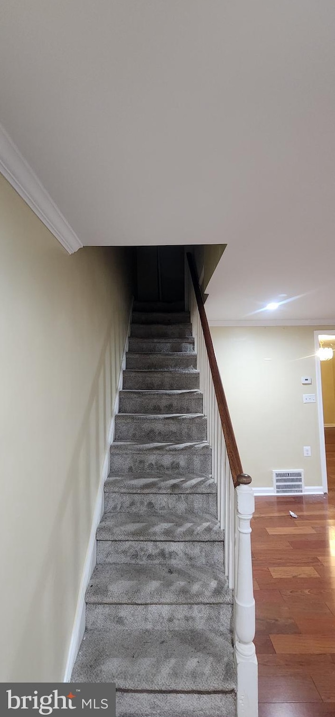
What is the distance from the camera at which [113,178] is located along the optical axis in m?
1.19

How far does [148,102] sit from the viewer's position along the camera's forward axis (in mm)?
861

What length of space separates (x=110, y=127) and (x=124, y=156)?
13 cm

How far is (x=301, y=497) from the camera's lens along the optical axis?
4062 mm

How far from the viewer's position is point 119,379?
3.10 meters

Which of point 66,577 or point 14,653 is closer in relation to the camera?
point 14,653

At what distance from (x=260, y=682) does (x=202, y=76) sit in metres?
2.43

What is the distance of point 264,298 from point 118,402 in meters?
1.68

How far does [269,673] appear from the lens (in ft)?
5.52

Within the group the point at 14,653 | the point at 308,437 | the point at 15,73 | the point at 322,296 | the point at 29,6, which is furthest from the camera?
the point at 308,437

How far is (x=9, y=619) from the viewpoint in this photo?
1.03 metres

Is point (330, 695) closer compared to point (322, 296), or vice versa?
point (330, 695)

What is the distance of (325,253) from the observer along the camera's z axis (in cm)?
203

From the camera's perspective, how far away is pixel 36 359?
126 centimetres

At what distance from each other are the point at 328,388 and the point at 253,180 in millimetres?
7698

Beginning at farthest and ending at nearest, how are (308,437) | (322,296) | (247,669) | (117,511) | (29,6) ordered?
(308,437)
(322,296)
(117,511)
(247,669)
(29,6)

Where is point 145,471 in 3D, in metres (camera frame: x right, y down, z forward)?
(-0.17, 0.87, 2.59)

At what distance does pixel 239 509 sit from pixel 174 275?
4.30m

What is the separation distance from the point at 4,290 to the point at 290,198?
1.15 meters

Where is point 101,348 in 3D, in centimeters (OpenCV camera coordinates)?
(-47, -7, 243)

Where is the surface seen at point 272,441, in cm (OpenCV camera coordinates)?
(132, 104, 420)

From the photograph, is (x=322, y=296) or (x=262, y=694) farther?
(x=322, y=296)

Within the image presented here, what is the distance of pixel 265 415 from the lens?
13.9 ft
